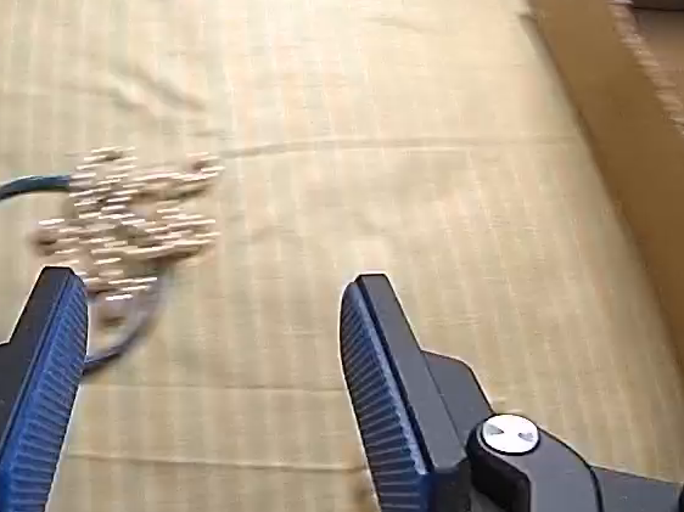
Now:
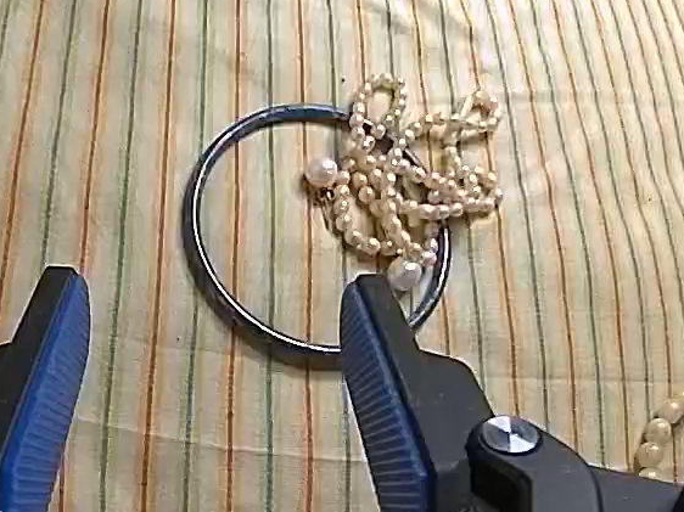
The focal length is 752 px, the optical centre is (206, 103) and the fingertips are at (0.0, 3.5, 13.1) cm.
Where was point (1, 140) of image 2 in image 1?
out of view
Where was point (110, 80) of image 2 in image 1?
out of view
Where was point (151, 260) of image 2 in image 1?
out of view
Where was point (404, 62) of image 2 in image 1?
[131, 134]
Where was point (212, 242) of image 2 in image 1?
out of view
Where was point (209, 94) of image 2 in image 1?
out of view
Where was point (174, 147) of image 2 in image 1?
out of view
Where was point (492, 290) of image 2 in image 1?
[204, 315]
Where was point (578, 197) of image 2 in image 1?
[298, 232]
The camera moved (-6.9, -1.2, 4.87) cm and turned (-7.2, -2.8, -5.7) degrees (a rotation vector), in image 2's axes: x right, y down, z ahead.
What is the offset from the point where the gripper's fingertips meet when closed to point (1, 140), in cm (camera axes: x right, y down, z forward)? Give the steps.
In image 1: out of view, so can't triangulate
Depth ≈ 17.7 cm
Right of the camera ≈ -5.0 cm
Down from the camera ≈ 0.9 cm
From the fingertips = (right, down, depth) - fingertips = (-5.0, 0.9, 17.7) - (0.0, 3.5, 13.1) = (-5.0, -2.6, 4.6) cm
Between the fingers? no
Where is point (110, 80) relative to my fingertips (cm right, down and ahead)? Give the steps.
In image 1: out of view, so can't triangulate
Depth ≈ 19.1 cm
Right of the camera = (x - centre x) × depth / focal length = (110 - 206) × 19.1 / 752 = -2.4 cm
Down from the camera = (y - centre y) × depth / focal length = (80 - 103) × 19.1 / 752 = -0.6 cm
From the fingertips = (right, down, depth) - fingertips = (-2.4, -0.6, 19.1) - (0.0, 3.5, 13.1) = (-2.4, -4.1, 6.0) cm
Between the fingers? no
